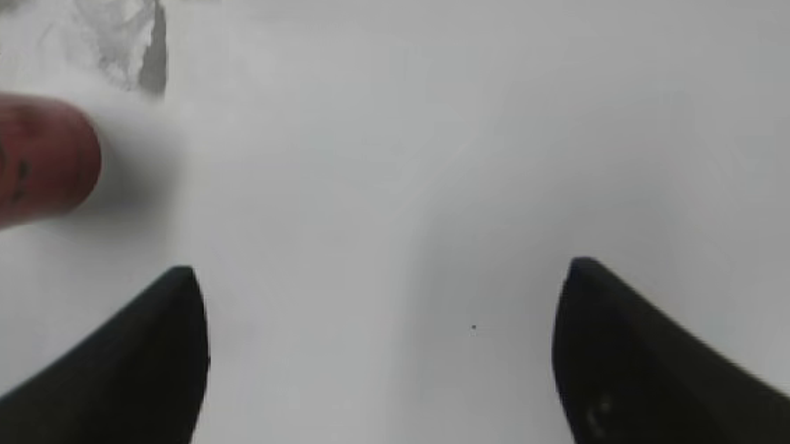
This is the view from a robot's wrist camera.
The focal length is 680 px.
Input: How far does the red can @ 6,166 sit to either side of the jaws (m)? Roughly is fine. Leave out the unit. Positive means right.
Output: -0.12
Input: What's the approach distance from the fingertips to the red can @ 6,166 (m)? Roughly is fine. Leave out the unit.
Output: 0.11
